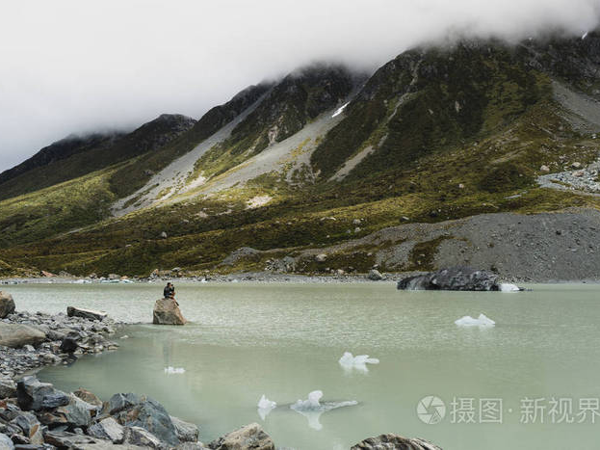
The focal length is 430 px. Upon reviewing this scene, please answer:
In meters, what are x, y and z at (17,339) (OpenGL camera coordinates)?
(-16.17, -6.60, -24.41)

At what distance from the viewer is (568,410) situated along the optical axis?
13905 millimetres

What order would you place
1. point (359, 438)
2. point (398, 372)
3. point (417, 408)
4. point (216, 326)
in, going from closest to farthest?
point (359, 438) < point (417, 408) < point (398, 372) < point (216, 326)

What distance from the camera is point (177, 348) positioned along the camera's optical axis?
85.2 feet

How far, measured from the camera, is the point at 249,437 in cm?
1042

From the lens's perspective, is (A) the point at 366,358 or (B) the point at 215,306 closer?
(A) the point at 366,358

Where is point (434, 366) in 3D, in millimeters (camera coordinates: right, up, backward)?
(6195, -6536, -19911)

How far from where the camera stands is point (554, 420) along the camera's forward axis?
43.0 ft

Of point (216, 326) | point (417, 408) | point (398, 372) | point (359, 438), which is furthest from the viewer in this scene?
point (216, 326)

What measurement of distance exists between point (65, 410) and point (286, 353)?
1390cm

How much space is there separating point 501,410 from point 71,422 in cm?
1250

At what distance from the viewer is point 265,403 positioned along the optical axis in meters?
14.4

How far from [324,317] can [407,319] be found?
7.45 metres

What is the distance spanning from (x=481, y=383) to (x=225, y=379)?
407 inches

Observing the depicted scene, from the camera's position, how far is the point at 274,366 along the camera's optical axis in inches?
804

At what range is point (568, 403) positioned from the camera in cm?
1447

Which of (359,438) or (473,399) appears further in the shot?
(473,399)

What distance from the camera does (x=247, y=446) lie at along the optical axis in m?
10.2

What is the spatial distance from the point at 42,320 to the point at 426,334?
28836 mm

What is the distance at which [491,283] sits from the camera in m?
73.7

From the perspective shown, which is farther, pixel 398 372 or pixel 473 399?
pixel 398 372

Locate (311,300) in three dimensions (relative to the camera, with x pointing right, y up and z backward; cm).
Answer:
(155, -1019, -5802)

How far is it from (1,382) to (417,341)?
70.2 ft
